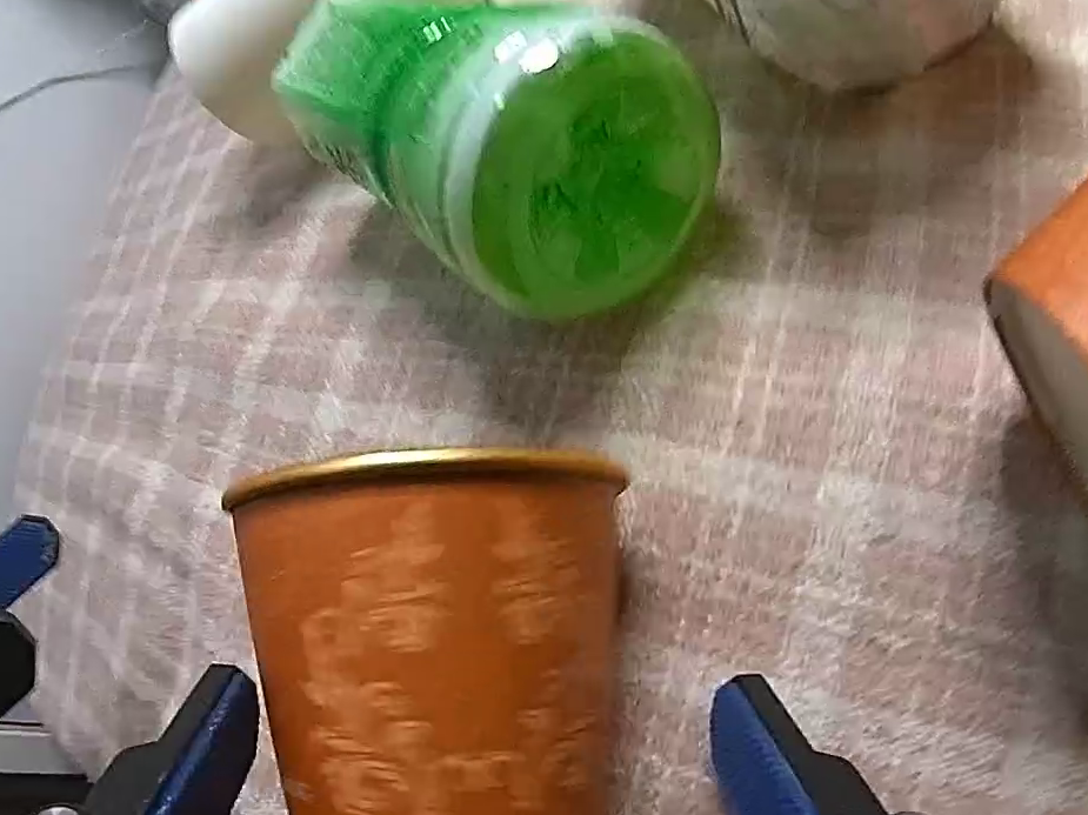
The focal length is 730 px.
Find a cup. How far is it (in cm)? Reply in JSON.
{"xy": [429, 600], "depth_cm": 9.9}
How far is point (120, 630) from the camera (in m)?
0.262
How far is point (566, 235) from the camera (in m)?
0.131
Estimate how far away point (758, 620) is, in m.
0.126
